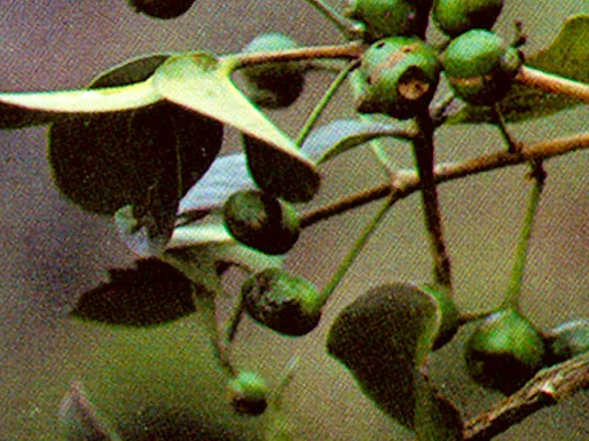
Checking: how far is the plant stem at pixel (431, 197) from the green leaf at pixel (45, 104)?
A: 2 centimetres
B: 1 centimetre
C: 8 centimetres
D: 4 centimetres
D
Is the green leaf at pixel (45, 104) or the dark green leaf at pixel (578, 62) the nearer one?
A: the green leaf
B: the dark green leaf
A
